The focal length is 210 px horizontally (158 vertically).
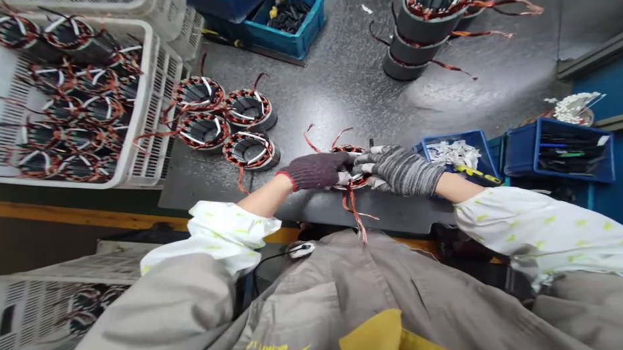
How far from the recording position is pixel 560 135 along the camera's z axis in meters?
0.420

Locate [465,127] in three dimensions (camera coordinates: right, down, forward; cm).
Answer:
(42.7, -17.3, 55.8)

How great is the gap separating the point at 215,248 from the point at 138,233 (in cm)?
148.3

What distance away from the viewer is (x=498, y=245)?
257mm

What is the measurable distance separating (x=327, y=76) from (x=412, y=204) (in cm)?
50.7

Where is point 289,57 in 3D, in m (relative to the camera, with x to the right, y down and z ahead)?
(-0.056, -0.416, 0.601)

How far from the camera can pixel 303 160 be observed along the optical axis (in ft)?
1.086

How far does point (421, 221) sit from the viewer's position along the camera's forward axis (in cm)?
52.3

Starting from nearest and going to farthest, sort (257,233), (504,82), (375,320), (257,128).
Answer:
(375,320), (257,233), (257,128), (504,82)

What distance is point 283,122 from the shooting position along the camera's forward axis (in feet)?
1.952

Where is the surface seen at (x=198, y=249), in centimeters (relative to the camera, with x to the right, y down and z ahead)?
(-12.6, 11.1, 24.2)

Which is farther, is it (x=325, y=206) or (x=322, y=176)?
(x=325, y=206)

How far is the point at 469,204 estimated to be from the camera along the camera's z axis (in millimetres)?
267

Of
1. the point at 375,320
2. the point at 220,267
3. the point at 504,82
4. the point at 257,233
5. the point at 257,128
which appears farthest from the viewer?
the point at 504,82

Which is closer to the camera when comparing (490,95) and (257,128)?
(257,128)

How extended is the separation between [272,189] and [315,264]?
7.04 inches

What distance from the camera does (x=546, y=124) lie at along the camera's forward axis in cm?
40.9

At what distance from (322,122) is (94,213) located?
1.776 metres

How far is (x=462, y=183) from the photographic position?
0.294m

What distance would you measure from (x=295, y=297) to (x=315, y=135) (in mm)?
479

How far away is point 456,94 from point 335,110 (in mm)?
343

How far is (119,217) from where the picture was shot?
1466 mm
